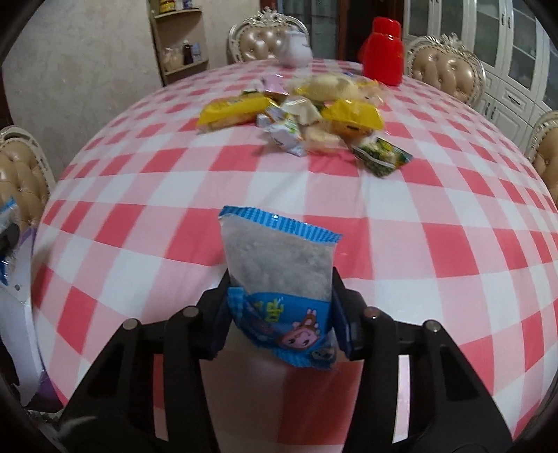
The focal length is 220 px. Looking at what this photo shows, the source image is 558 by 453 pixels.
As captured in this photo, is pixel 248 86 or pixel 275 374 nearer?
pixel 275 374

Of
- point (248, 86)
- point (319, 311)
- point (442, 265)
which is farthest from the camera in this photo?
point (248, 86)

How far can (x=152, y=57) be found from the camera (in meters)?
0.668

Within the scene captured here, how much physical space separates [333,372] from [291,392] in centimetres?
2.8

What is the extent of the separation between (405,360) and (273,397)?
8.6cm

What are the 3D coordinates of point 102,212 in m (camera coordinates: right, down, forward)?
(-0.231, -0.005, 0.202)

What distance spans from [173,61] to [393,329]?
51.16 inches

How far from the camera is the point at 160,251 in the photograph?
6.49 inches

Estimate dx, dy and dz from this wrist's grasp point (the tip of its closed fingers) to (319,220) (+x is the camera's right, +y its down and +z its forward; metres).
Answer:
(0.030, -0.034, 0.051)

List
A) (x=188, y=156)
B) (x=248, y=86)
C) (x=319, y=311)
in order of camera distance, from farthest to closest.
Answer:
(x=248, y=86), (x=188, y=156), (x=319, y=311)

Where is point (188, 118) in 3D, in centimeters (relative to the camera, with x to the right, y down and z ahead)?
(-18.3, -19.1, 35.6)

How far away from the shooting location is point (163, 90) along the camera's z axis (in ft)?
1.952

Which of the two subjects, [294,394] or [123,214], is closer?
[294,394]

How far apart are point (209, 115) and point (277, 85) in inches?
4.47

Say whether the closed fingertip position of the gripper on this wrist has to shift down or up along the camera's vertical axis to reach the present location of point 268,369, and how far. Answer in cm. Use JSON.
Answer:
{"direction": "down", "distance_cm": 5.5}

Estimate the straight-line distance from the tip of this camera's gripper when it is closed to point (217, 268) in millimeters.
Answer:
56

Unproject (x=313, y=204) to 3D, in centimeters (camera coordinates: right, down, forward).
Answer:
(2.7, -1.1, 19.3)

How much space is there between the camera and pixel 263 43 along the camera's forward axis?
1.031m

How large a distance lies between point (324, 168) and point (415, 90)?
62.6cm

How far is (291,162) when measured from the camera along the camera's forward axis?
238 mm

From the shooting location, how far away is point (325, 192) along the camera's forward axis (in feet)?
0.667

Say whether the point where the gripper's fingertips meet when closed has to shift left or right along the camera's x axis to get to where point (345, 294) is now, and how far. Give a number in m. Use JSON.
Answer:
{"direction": "right", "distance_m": 0.027}

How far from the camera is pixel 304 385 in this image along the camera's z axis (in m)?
0.097

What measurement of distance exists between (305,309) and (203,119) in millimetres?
289

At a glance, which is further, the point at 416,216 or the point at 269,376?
the point at 416,216

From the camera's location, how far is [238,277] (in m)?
0.096

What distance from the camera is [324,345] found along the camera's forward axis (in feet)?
0.297
